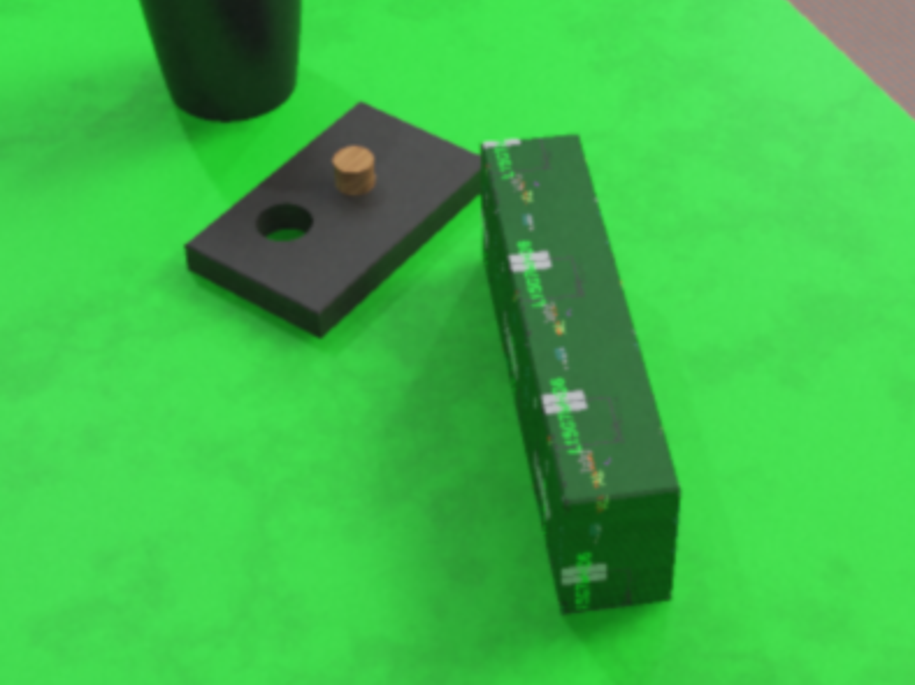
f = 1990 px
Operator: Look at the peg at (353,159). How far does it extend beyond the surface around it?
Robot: About 0.9 centimetres
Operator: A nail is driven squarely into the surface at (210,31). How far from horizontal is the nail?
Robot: About 5°
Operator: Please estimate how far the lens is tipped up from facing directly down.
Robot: About 45°
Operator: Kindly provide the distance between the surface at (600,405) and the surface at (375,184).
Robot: About 13.9 centimetres
